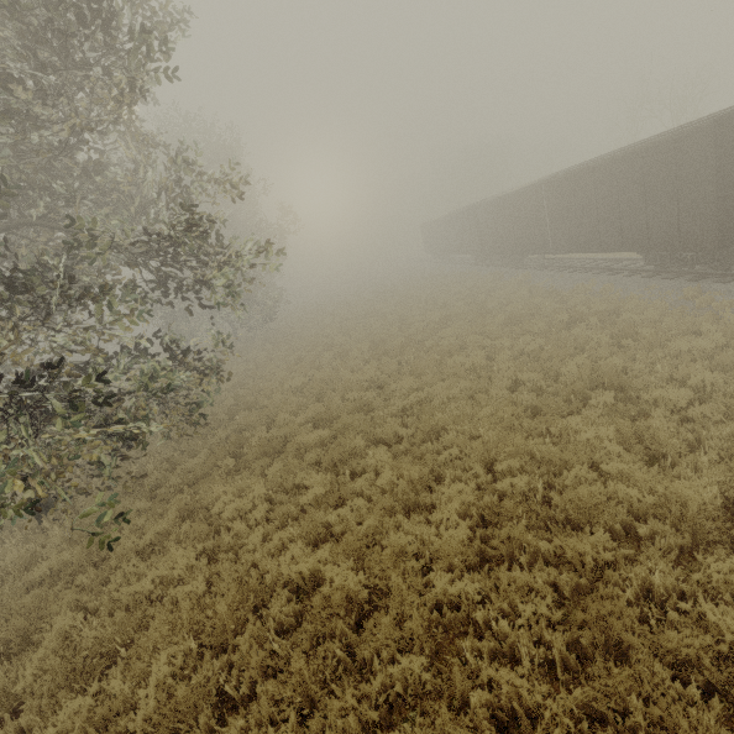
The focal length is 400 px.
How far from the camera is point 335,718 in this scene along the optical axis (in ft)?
13.4

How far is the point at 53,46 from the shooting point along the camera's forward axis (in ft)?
19.1

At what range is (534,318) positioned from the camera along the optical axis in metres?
15.8

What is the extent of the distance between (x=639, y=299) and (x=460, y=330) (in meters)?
6.32

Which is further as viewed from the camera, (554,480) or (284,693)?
(554,480)

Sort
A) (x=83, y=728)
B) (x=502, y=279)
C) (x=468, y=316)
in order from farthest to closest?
(x=502, y=279) > (x=468, y=316) > (x=83, y=728)

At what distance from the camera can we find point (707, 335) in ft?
33.6

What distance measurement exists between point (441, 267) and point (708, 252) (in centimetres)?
2721

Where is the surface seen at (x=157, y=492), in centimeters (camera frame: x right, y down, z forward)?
(-537, 320, 1005)

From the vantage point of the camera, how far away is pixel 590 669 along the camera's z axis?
4181 mm

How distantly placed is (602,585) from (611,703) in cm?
132

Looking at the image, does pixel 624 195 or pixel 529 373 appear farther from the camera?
pixel 624 195

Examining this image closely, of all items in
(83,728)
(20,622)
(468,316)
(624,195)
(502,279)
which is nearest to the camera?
(83,728)

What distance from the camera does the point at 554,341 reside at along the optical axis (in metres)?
12.5

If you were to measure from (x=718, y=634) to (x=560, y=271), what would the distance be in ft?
67.5

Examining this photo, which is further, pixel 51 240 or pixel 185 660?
pixel 51 240

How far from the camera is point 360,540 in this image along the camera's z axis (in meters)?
6.78

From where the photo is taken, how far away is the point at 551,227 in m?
20.3

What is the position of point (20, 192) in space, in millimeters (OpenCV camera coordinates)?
(-7928, -4004, 8759)

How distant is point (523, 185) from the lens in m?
22.6

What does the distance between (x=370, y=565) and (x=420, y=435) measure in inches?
141
